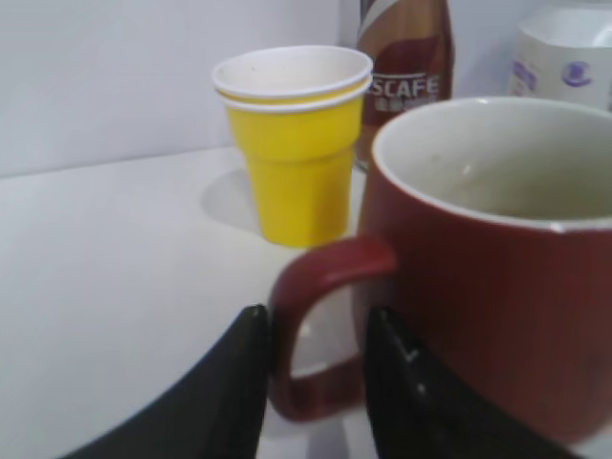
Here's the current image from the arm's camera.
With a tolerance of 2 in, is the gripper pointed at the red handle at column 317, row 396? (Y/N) Y
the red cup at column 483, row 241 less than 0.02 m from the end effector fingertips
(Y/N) N
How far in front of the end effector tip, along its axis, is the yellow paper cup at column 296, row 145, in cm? I'd say 9.3 cm.
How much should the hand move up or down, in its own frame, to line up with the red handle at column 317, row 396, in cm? In the tool frame, the vertical correction needed to align with the red handle at column 317, row 396 is 2.4 cm down.
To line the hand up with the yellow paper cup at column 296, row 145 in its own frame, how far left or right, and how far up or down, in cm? Move 0.7 cm to the left and 3.2 cm up.
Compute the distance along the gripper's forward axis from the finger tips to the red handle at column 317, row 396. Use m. Roughly 0.011 m ahead of the tips.
